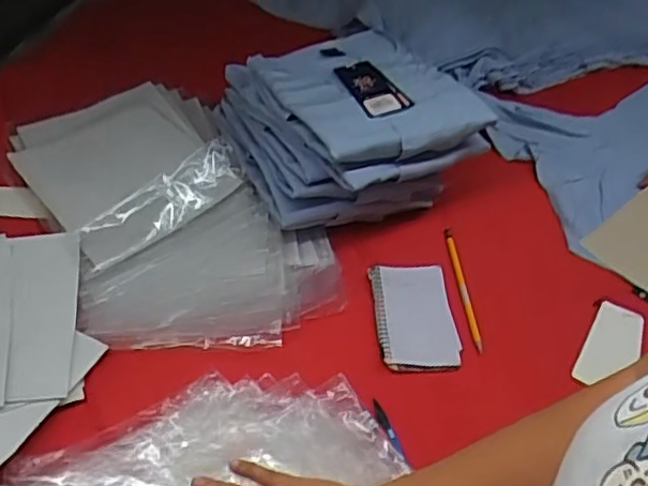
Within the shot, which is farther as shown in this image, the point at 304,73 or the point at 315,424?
the point at 304,73

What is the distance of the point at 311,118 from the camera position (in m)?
0.748

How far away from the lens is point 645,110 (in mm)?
1040

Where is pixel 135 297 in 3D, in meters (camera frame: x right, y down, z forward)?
(-0.209, 0.060, 0.728)

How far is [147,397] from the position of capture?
0.667 meters

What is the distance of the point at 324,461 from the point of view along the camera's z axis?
2.006 feet

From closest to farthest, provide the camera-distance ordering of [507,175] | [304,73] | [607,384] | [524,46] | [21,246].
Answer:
[607,384], [21,246], [304,73], [507,175], [524,46]

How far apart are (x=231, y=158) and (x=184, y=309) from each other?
216 mm

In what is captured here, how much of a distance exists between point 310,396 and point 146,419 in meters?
0.162

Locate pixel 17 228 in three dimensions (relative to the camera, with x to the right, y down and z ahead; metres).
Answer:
(-0.369, -0.017, 0.789)

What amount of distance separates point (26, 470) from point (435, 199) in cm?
56.2

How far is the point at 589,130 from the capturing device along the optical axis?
3.261 feet

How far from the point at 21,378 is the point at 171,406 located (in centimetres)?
27.0

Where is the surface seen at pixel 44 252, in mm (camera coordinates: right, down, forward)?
(-318, 10, 745)

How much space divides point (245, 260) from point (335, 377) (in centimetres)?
17.8

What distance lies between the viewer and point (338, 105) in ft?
2.497

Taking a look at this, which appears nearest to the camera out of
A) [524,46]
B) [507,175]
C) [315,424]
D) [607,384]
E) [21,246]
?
[607,384]

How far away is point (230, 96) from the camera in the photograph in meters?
0.898

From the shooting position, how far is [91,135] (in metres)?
0.930

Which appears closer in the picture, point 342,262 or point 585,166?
point 342,262

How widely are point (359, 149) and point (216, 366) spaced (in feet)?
0.895

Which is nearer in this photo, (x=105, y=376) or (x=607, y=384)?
(x=607, y=384)

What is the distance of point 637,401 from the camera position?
32.3cm
